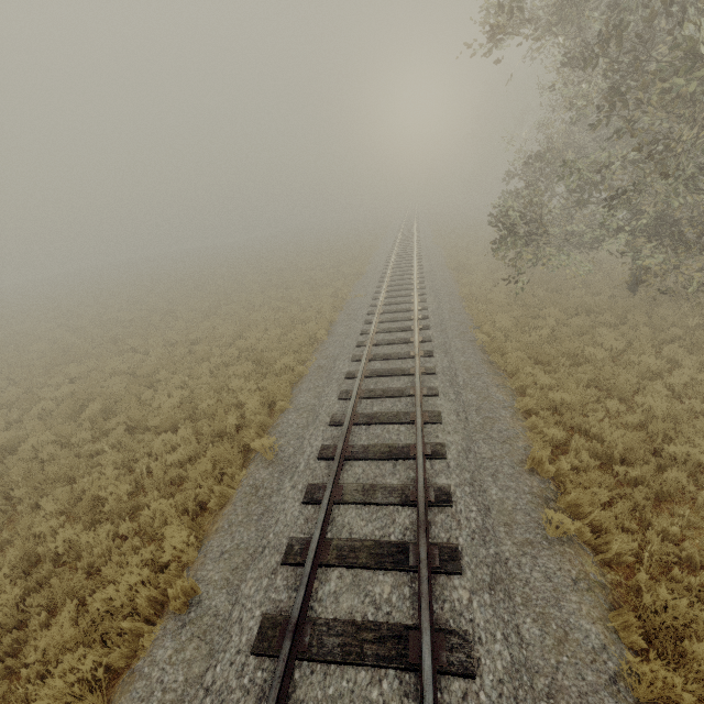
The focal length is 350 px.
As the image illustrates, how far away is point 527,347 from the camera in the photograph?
35.9 ft

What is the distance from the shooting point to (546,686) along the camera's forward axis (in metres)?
3.60

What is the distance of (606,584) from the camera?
15.3 feet

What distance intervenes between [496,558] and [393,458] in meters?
2.34

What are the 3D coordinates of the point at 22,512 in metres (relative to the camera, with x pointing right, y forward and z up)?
(-7.11, 7.60, -3.46)

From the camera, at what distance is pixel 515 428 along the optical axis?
24.1ft

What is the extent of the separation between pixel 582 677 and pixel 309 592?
3.09 metres

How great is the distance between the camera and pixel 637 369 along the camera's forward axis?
878 cm

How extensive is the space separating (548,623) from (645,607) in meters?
1.37

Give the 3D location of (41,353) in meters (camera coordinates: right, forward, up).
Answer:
(-15.45, 17.50, -0.08)

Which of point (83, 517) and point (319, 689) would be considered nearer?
point (319, 689)

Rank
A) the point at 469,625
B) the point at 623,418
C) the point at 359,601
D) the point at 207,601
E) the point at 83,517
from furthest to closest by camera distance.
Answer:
the point at 623,418, the point at 83,517, the point at 207,601, the point at 359,601, the point at 469,625

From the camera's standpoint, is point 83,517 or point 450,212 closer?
point 83,517

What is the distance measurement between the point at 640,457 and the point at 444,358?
491cm

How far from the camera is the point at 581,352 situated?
10.4m

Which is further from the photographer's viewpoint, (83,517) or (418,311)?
(418,311)

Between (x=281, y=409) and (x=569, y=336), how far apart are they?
9.48 meters

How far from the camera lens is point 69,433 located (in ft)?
31.8

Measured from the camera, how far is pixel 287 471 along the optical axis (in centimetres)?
704

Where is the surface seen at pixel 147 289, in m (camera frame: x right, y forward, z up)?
(-17.29, 29.83, 5.27)

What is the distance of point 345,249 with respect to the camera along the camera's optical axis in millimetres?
34062

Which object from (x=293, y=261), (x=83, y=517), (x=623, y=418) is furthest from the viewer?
(x=293, y=261)
